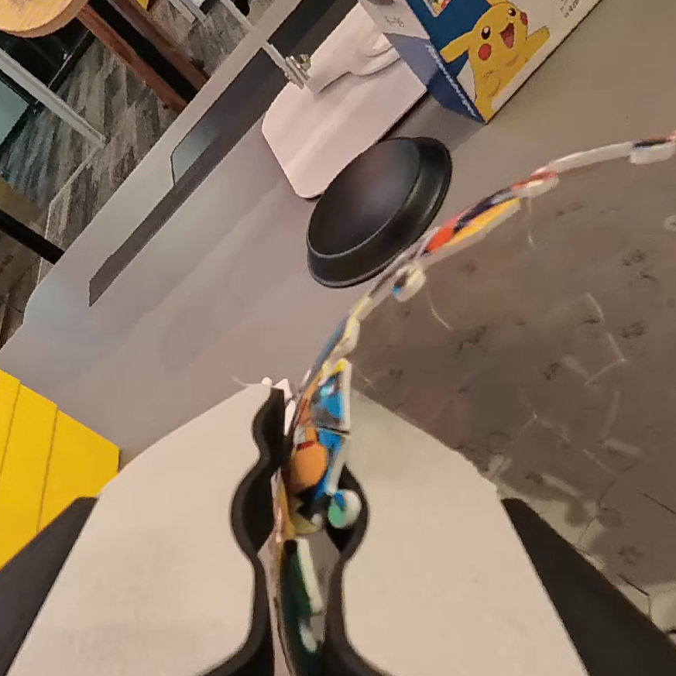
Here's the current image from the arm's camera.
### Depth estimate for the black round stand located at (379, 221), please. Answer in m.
~0.316m

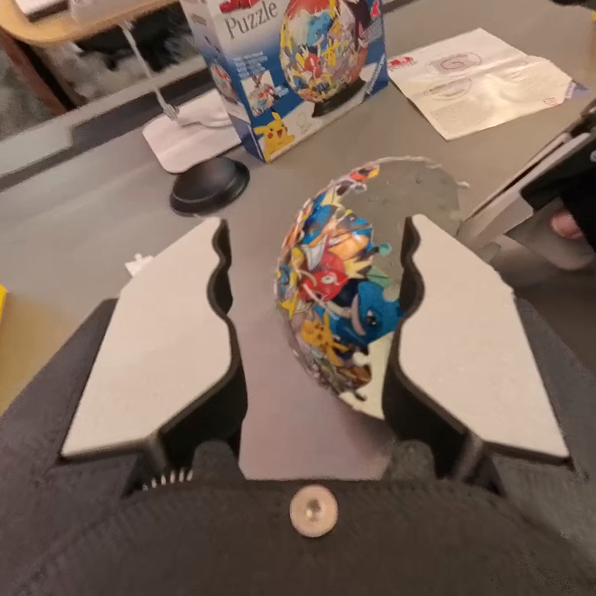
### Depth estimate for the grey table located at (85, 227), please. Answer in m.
~0.419m

